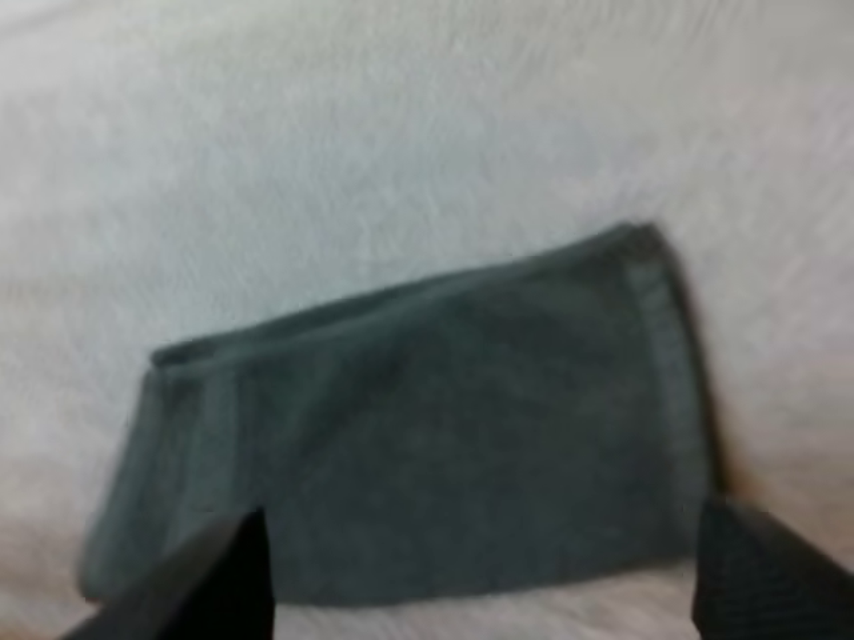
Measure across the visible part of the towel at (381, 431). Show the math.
True size ~ 14.6 cm
Endpoints: (353, 297), (418, 601)
Size in the image = sqrt((418 - 353)**2 + (601 - 297)**2) = 311 px
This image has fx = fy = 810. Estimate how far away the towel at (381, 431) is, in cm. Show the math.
Distance from the camera = focal length * true size / size in the image = 810 * 14.6 / 311 = 38.0 cm
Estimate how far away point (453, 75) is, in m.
0.41
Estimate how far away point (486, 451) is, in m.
0.35
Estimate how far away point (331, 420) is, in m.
0.39
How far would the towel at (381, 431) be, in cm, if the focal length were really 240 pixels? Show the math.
Distance from the camera = focal length * true size / size in the image = 240 * 14.6 / 311 = 11.3 cm
